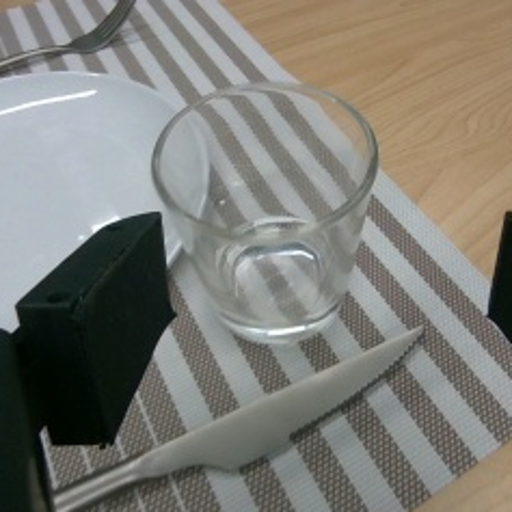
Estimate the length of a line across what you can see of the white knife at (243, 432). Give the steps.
Actual span: about 1.9 cm
Edges: (234, 411), (255, 458)
Span in the image = sqrt((255 - 234)^2 + (458 - 411)^2) = 51 px
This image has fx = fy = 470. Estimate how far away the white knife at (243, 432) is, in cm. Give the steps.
Depth = focal length * actual span / span in the image = 470 * 1.9 / 51 = 17.5 cm
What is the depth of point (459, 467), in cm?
17.8
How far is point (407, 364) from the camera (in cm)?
20.1
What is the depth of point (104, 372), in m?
0.076
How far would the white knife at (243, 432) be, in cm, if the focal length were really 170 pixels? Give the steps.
Depth = focal length * actual span / span in the image = 170 * 1.9 / 51 = 6.3 cm
